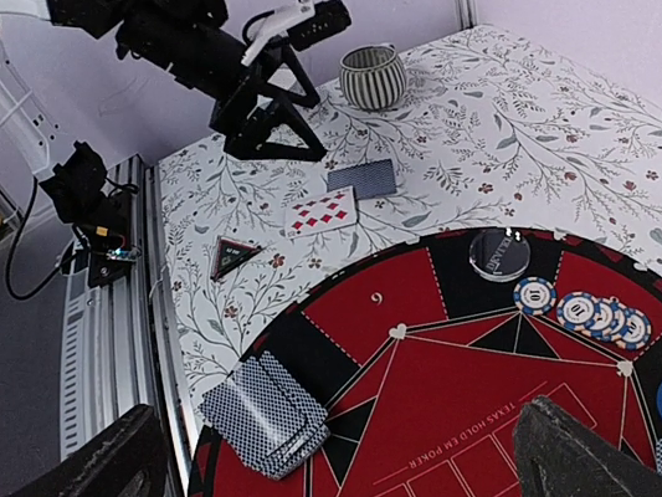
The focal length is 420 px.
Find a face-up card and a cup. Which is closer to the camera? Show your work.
Face-up card: pixel (331, 210), depth ≈ 49.4 cm
Cup: pixel (373, 78), depth ≈ 57.8 cm
Depths: 49.4 < 57.8
Closer: face-up card
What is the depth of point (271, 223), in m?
0.51
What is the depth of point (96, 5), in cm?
26.9
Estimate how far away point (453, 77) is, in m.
0.65
